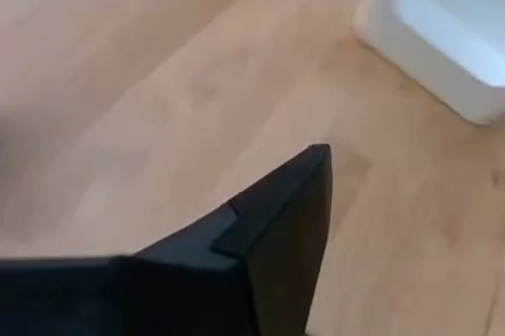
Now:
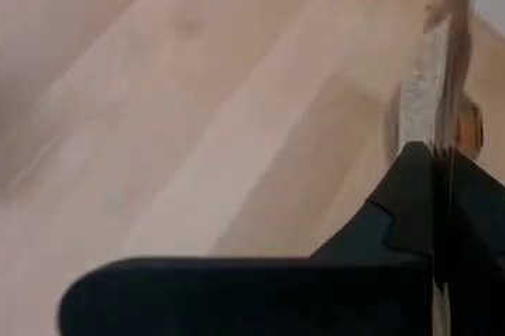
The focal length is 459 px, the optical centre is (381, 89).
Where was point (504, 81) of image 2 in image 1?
[463, 148]
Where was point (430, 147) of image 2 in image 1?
on the gripper
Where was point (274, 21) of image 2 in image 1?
[276, 92]
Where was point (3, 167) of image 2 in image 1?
[29, 206]
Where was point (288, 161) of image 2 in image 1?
hidden
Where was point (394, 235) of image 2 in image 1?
on the gripper
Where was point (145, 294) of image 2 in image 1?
on the gripper
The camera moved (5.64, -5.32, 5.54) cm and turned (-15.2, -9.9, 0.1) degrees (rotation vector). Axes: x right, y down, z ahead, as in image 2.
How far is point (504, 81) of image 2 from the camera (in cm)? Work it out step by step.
In image 1: (463, 148)
Lens distortion: small
With the camera's turn undone = (463, 148) rotated by (15.2, 9.9, -0.1) degrees = (549, 25)
Disparity in y = 25 - 81 = -56 px
Pixels from centre = 25 - 89 = -64 px
Depth = (focal length × move down - pixels from centre × move ahead) / disparity = (459 × (-5.32) - (-64) × 5.54) / (-56) = (-2441.88 - (-354.56)) / (-56) = -2087.32 / (-56) = 37.3 cm
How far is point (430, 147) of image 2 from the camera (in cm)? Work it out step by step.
In image 1: it moves with the camera, so can't triangulate
Estimated depth ≈ 10.0 cm
